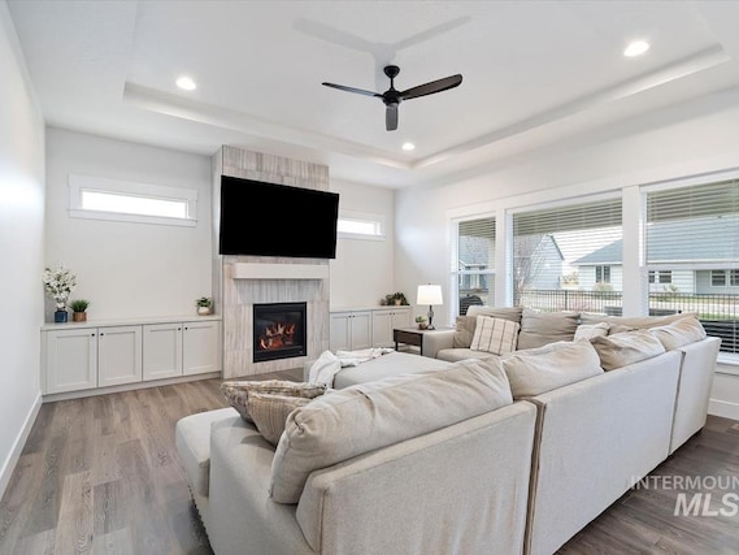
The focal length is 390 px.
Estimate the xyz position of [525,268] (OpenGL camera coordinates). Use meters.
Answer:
(2.04, 0.12, -5.10)

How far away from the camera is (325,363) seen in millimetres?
3463

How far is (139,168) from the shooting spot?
473cm

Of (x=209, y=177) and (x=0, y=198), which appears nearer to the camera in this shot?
(x=0, y=198)

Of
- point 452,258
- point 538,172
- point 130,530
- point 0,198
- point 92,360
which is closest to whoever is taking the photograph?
point 130,530

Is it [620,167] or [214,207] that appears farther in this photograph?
[214,207]

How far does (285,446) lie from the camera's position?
40.9 inches

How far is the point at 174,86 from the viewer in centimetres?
361

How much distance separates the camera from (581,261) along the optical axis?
453 centimetres

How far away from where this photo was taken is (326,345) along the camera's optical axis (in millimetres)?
5627

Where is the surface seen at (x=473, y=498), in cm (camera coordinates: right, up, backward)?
(33, -70, -125)

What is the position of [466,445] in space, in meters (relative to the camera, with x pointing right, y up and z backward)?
(0.30, -0.52, -1.21)

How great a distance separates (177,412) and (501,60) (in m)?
4.11

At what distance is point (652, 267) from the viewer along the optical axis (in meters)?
3.90

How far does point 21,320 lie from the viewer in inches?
115

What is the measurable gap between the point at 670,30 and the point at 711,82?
34.4 inches

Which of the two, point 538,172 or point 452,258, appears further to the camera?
point 452,258

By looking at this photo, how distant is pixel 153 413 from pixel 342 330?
112 inches

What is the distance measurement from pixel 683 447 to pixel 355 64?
150 inches

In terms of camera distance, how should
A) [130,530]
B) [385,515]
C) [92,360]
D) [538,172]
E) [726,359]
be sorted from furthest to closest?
[538,172] > [92,360] > [726,359] > [130,530] > [385,515]

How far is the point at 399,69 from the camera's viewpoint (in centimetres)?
325

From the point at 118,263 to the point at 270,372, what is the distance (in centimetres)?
221

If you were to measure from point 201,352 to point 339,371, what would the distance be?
2.19 meters
